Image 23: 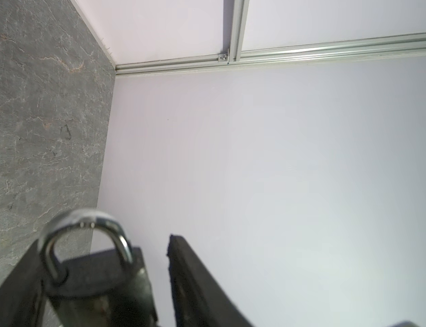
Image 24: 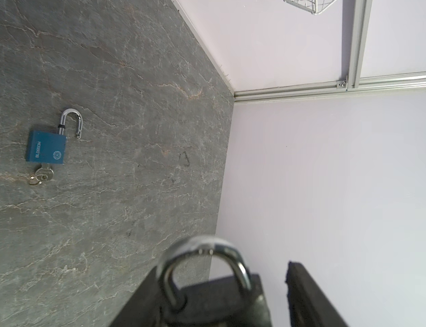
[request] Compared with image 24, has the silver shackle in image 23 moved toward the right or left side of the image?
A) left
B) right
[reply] A) left
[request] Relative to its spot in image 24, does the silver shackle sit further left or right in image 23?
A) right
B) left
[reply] B) left
